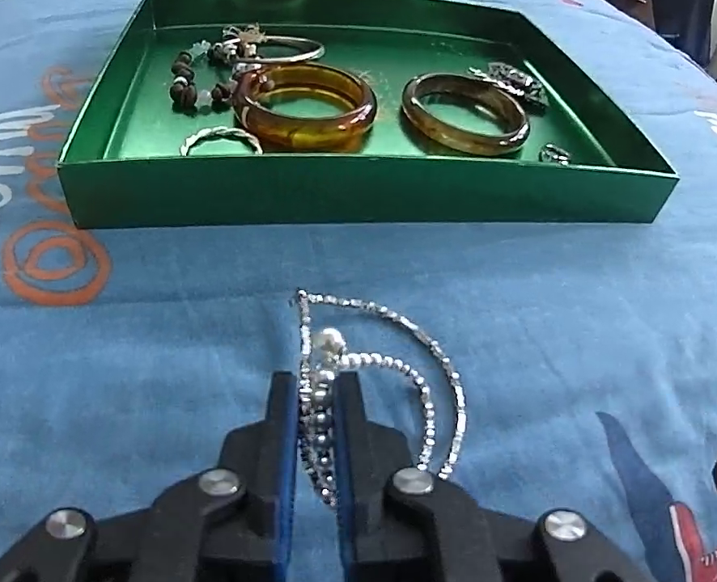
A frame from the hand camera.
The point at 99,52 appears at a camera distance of 11.5 in.
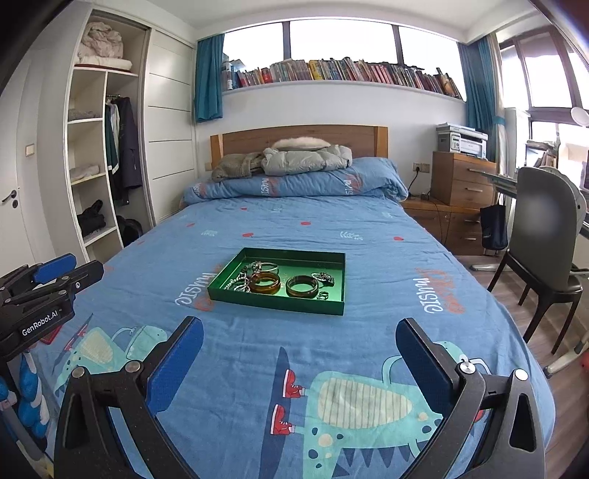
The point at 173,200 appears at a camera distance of 67.2 in.
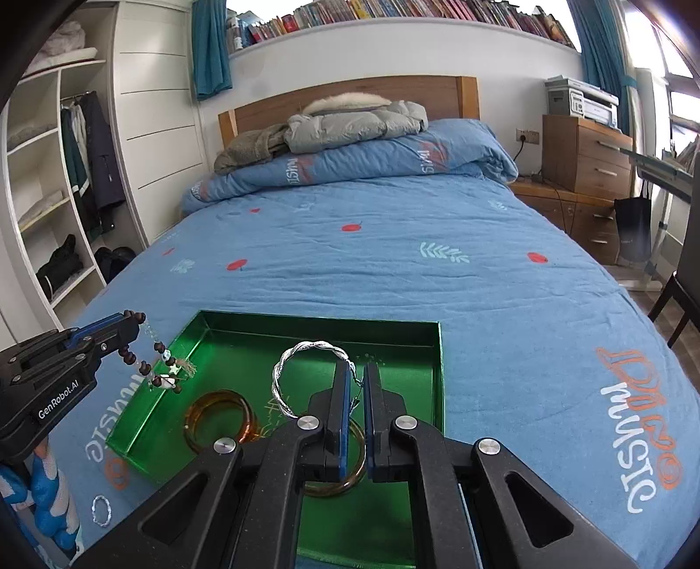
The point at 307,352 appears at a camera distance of 11.4 in.
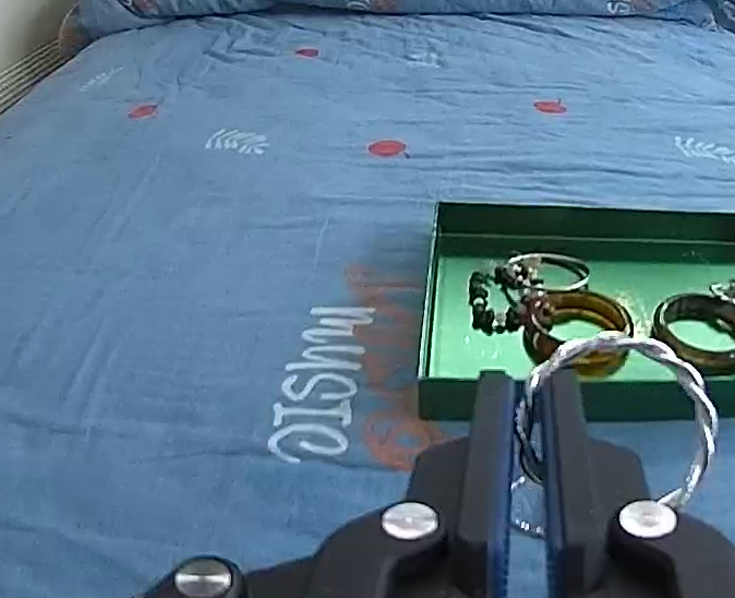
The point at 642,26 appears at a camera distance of 48.7 in.
